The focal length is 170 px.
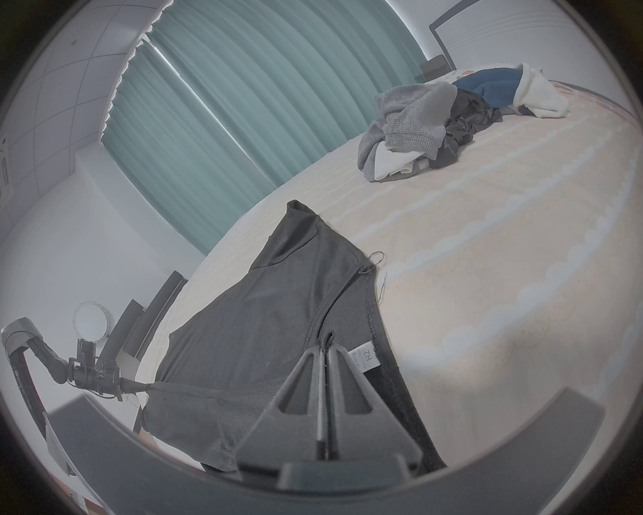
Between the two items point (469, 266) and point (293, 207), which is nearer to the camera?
point (469, 266)

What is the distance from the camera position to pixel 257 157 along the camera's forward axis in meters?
1.39

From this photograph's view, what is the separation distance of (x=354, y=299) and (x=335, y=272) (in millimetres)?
41

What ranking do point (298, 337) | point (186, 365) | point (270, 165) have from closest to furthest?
point (298, 337) → point (186, 365) → point (270, 165)

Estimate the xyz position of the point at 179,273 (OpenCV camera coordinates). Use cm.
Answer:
(-188.6, 20.9, 190.9)

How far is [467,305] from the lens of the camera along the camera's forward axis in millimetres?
93

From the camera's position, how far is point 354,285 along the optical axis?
0.16 m

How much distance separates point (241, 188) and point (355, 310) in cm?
184.1

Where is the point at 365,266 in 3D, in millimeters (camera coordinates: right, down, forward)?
(42, 8, 161)

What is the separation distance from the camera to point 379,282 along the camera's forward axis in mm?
152

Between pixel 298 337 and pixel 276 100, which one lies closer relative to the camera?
pixel 298 337

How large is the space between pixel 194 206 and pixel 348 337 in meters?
2.37

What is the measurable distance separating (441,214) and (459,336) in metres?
0.12

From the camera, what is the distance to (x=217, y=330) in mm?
260

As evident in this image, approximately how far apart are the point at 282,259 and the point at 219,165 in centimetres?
175.2

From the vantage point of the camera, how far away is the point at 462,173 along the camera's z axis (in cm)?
17.4

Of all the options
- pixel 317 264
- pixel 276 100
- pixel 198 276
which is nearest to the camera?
pixel 317 264

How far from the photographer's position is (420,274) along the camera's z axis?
13.2 centimetres

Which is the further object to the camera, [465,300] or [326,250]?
[326,250]

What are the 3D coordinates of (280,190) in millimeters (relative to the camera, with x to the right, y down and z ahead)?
(-264, -431, 1054)

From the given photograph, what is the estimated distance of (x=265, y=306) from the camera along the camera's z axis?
22.7cm

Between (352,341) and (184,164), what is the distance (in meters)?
2.24

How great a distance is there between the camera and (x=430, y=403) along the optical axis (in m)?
0.07
